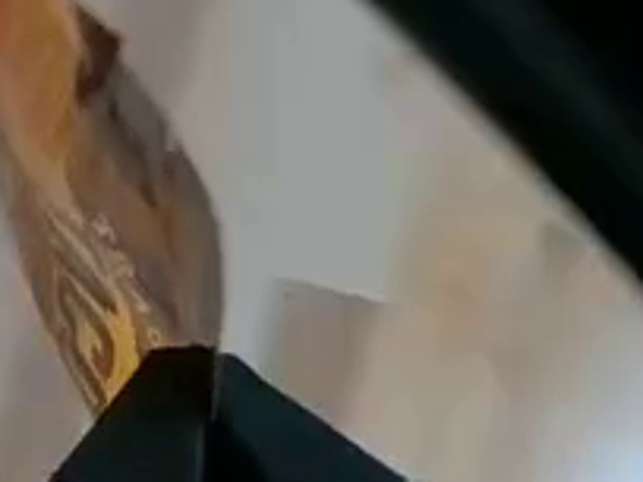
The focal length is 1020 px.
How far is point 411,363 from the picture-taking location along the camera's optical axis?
0.410 m

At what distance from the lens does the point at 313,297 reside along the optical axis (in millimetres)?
387

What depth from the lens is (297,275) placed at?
38.4cm

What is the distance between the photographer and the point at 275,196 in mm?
376

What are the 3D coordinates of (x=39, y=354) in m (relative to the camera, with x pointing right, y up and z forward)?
(-0.097, -0.039, 0.341)

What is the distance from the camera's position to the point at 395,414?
0.409 metres

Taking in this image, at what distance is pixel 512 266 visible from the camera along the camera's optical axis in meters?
0.426

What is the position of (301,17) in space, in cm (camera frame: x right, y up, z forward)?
(-0.9, 8.0, 37.4)

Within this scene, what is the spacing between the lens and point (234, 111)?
0.366 meters

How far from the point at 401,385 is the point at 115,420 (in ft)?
1.083

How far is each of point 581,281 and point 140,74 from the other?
0.202 metres

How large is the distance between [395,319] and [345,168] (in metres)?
0.062

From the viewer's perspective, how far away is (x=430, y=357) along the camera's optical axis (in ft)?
1.356
